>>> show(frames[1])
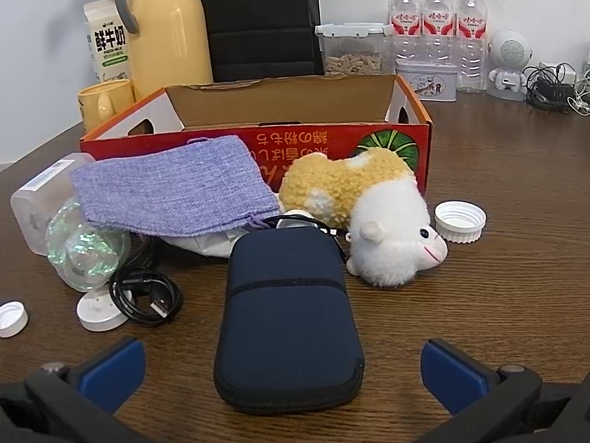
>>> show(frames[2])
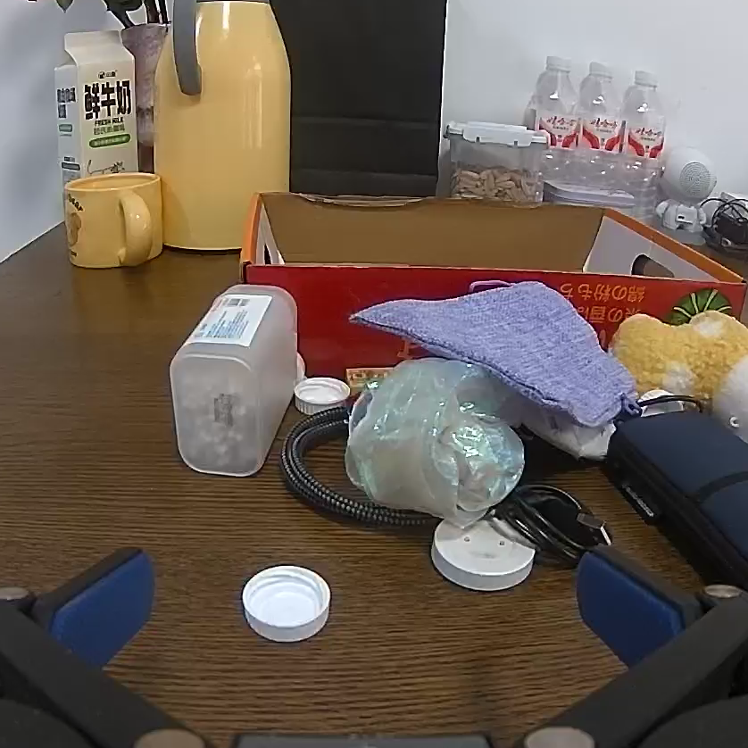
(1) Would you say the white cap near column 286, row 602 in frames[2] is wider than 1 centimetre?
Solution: yep
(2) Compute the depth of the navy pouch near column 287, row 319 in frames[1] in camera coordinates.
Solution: around 21.2 centimetres
